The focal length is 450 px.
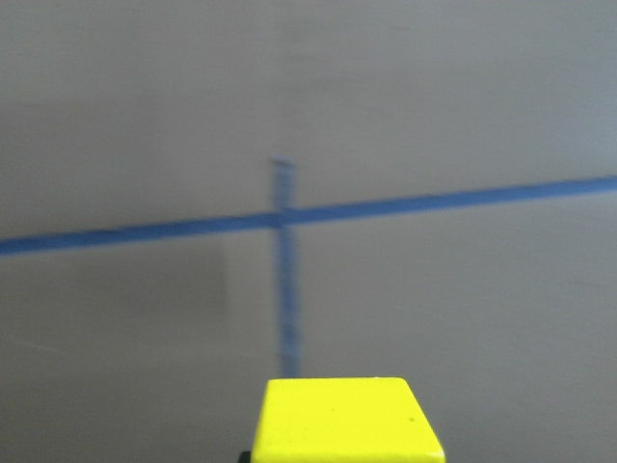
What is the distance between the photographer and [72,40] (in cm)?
26.4

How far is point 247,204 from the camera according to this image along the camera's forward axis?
0.276 m

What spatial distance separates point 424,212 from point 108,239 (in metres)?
0.195

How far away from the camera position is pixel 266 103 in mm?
274

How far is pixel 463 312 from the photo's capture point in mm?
289

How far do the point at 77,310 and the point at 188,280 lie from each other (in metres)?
0.068

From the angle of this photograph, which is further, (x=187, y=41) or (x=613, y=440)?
(x=613, y=440)

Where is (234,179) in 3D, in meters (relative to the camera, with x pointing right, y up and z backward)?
(-0.045, 0.033, -0.274)

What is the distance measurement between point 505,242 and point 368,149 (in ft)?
0.352

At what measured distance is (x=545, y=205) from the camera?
0.291 m

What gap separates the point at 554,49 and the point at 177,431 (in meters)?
0.340

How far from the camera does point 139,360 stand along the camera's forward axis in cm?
27.3

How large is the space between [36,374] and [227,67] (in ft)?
0.716

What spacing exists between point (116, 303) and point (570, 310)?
290 millimetres

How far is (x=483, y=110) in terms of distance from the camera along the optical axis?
28.6cm

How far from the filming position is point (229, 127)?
273mm

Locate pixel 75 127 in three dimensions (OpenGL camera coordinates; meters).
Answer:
(-0.139, 0.063, -0.266)

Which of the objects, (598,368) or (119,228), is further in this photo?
(598,368)

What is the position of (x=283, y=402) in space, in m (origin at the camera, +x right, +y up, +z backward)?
(-0.008, -0.054, -0.144)

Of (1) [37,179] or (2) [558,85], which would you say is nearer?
(1) [37,179]

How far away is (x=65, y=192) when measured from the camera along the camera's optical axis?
0.267 metres
